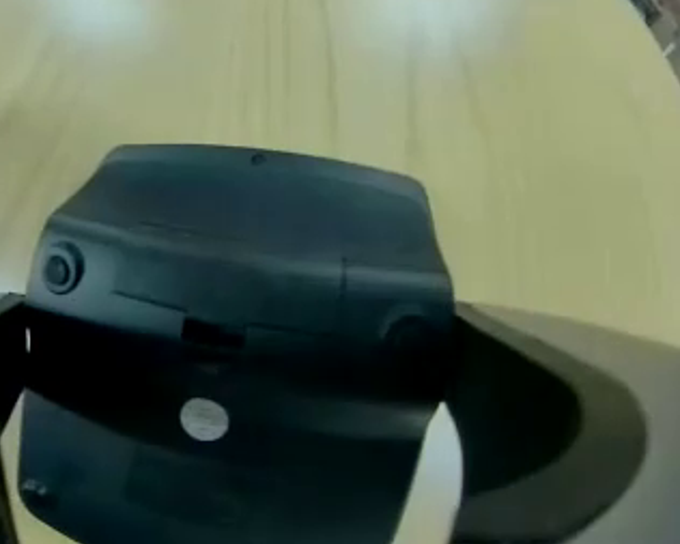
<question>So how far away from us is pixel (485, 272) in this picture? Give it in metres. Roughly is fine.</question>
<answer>Pixel (485, 272) has a depth from the camera of 0.14 metres.</answer>
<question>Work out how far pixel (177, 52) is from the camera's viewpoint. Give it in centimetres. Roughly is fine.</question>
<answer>The depth of pixel (177, 52) is 12 centimetres.</answer>
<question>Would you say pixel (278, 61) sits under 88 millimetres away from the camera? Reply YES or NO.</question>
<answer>NO</answer>
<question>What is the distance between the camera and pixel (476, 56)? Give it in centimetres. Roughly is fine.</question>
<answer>Pixel (476, 56) appears at a camera distance of 16 centimetres.</answer>
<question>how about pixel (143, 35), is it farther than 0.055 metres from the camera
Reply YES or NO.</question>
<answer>YES</answer>
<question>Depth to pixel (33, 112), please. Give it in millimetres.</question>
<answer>Measured from the camera, pixel (33, 112) is 98 millimetres away.</answer>
